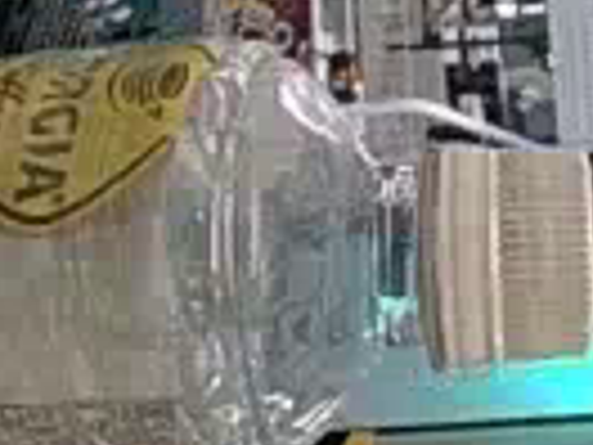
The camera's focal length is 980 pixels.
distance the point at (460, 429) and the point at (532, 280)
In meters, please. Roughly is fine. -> Best guess: 2.13 m.
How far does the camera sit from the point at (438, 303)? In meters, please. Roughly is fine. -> 0.13 m from the camera.
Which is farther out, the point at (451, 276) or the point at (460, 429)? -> The point at (460, 429) sits farther back.
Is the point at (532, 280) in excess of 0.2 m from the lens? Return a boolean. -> False
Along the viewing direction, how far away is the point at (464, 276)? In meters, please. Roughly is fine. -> 0.13 m or so.
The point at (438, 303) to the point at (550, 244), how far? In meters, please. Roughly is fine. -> approx 0.02 m
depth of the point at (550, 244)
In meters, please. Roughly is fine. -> Looks like 0.13 m.
